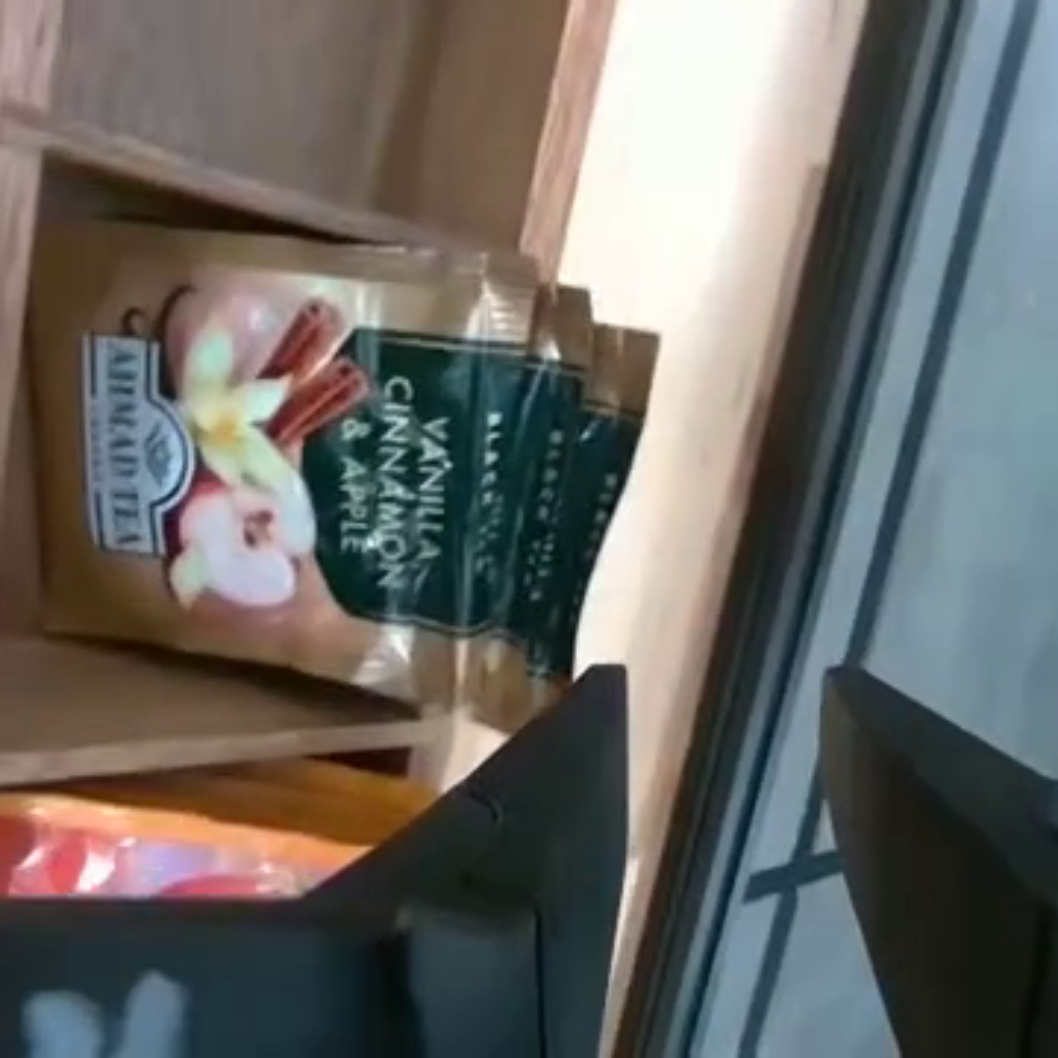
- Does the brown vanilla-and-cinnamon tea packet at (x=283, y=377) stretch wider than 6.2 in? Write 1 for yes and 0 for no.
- 0
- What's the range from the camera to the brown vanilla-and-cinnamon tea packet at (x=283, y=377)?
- 5.0 in
